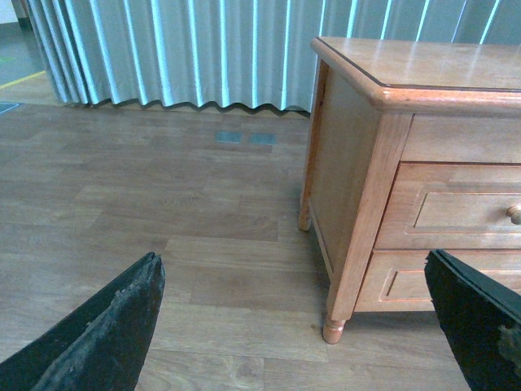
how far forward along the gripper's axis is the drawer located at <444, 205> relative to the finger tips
It's 0.317 m.
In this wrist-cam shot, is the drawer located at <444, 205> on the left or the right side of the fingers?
Right, that's it.
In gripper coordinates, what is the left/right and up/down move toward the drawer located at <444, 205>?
Move the gripper 0.253 m to the right and 0.171 m down.
